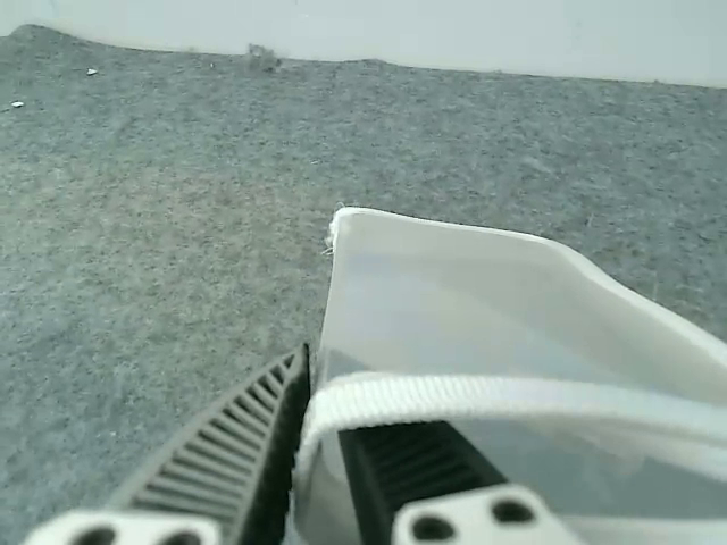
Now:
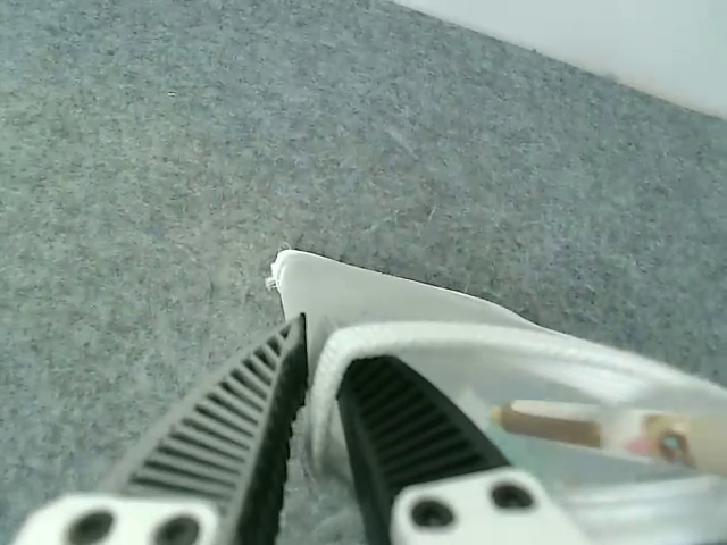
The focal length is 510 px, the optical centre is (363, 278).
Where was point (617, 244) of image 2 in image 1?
out of view
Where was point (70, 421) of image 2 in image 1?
hidden
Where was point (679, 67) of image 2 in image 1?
out of view
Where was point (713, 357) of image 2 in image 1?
out of view
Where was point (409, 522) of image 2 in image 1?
on the gripper
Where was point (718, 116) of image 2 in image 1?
out of view
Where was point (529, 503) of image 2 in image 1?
on the gripper
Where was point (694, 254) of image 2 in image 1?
out of view
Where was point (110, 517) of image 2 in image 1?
on the gripper
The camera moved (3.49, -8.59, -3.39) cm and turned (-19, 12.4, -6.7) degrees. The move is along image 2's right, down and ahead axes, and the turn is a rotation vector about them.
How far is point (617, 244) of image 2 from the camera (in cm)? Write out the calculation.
Match in image 1: out of view, so can't triangulate
Estimated depth ≈ 37.6 cm
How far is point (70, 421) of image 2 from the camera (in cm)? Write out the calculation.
Match in image 1: hidden, so can't triangulate
Estimated depth ≈ 26.8 cm
